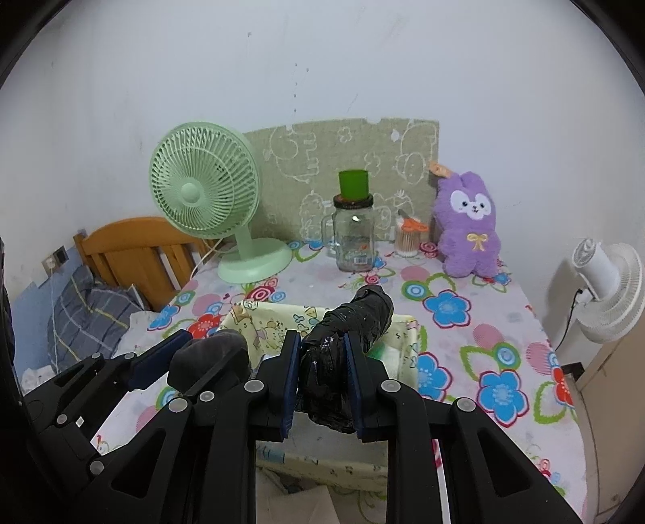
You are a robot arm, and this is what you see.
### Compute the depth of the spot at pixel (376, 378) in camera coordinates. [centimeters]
8.4 cm

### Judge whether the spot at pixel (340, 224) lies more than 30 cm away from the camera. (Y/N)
Y

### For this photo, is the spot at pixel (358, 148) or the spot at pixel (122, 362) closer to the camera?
the spot at pixel (122, 362)

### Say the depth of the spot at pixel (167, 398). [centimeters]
26.8 cm

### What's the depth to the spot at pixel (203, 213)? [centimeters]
36.3 cm

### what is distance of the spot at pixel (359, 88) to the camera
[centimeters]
39.3 cm

